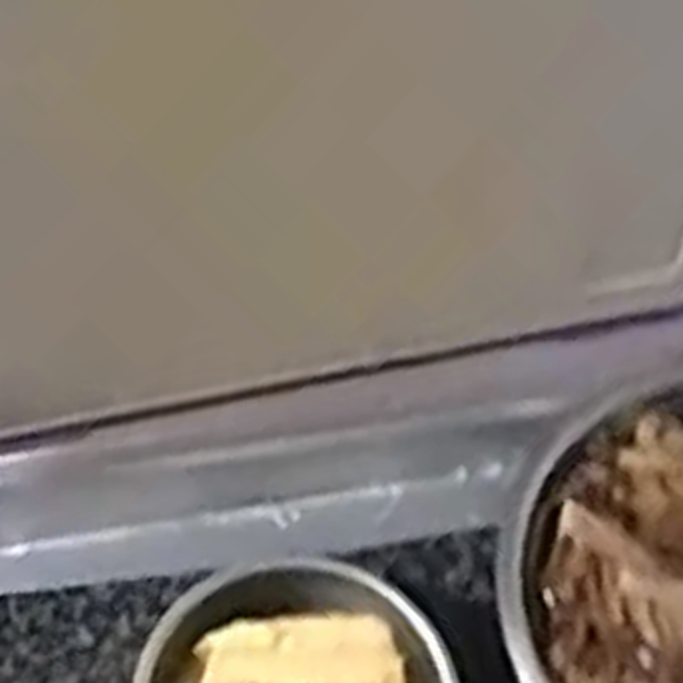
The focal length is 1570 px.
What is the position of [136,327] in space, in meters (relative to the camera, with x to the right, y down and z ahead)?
(-0.074, -0.005, 0.563)

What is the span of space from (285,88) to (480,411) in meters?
0.16

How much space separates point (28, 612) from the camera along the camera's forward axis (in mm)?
616

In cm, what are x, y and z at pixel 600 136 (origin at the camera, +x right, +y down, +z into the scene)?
(8.3, -6.6, 51.1)

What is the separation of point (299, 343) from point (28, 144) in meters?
0.14

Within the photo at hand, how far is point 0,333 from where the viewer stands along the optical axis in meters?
0.54

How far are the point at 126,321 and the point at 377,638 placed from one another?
0.15 meters

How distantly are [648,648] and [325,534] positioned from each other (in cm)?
14.5

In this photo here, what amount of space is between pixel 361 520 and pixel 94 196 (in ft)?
0.67

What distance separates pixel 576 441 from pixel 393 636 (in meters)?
0.10

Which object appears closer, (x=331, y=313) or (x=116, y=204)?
(x=116, y=204)

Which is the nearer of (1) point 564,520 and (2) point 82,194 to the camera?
(2) point 82,194

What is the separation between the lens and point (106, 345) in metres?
0.56

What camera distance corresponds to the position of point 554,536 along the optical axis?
0.59 metres

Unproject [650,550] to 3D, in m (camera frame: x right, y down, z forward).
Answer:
(0.115, 0.078, 0.594)

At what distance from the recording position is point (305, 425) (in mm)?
611

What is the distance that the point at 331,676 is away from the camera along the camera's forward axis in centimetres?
56.3

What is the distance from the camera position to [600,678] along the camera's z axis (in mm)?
568

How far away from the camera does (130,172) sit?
521 mm

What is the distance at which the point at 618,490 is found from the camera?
60.5 cm
